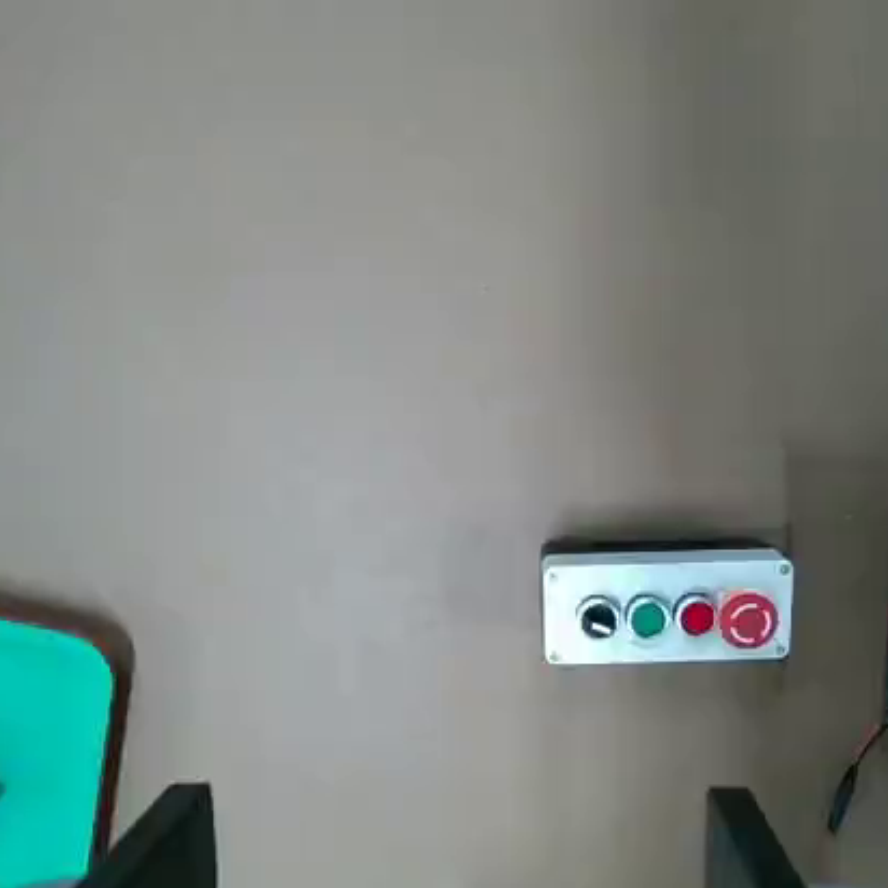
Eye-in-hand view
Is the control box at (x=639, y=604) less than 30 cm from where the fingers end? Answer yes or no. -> No
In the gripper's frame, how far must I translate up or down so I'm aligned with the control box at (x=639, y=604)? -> Down 5.2 cm
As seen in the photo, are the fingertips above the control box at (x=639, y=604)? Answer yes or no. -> No
